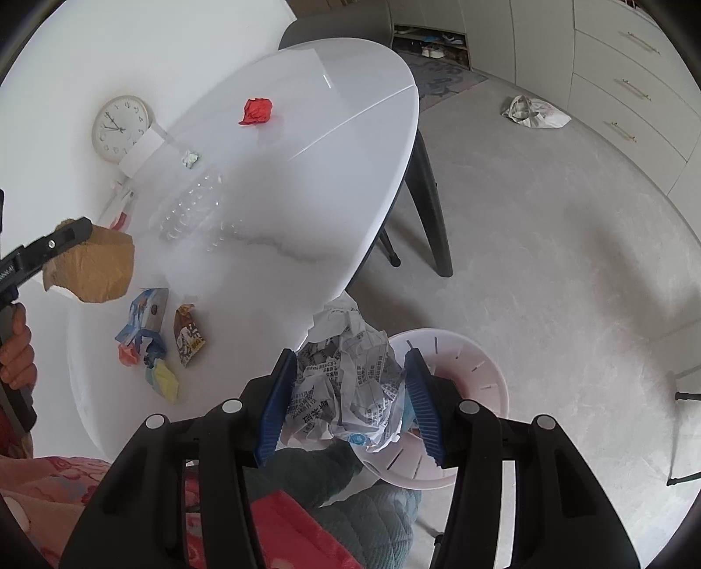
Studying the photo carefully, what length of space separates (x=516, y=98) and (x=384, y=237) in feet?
4.370

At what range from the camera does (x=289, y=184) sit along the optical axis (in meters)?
0.293

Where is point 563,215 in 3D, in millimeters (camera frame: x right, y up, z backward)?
(917, 315, -861)

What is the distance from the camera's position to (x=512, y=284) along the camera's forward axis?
0.871 meters

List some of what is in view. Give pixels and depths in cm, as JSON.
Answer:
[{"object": "pale pink bin", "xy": [477, 363], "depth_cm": 40.6}]

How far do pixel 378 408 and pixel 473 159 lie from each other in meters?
1.356

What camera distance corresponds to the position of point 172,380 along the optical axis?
0.247m

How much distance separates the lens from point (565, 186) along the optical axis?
2.914 ft

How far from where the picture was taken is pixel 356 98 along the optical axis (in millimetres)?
322

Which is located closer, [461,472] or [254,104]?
[461,472]

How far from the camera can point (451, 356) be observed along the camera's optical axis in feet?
1.565

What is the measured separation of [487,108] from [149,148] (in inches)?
67.62

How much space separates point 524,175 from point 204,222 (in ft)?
4.204

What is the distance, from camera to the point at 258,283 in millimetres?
255

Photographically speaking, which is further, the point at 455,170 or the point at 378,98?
the point at 455,170

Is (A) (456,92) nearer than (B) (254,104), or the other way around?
(B) (254,104)

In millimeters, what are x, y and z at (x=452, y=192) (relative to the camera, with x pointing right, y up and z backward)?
(456, 427, -1087)

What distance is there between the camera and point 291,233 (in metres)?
0.263
